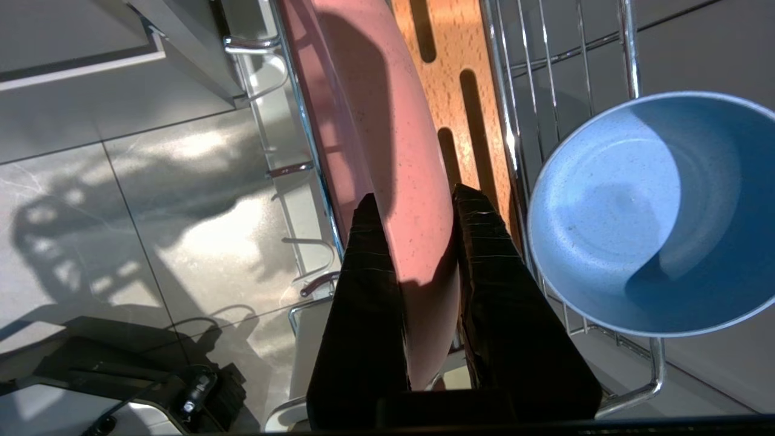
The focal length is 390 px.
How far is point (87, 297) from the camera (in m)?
0.733
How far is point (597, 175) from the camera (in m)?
0.224
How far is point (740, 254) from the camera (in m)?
0.190
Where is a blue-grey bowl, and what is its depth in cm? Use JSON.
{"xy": [636, 212], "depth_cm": 22.6}
